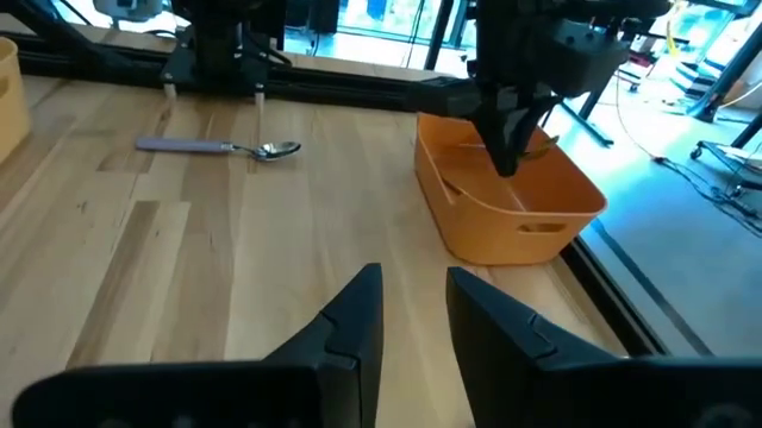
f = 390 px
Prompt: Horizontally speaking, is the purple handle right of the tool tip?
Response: No

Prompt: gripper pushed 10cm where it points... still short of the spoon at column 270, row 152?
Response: Yes

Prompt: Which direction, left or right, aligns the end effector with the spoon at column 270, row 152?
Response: Left

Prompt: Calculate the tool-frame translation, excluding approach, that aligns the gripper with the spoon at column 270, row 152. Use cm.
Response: Left: 13.9cm / down: 2.9cm

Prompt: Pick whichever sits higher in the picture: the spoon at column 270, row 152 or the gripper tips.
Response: The spoon at column 270, row 152

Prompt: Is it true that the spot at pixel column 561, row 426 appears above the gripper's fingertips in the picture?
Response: No

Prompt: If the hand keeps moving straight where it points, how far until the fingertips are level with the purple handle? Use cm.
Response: 30.1cm

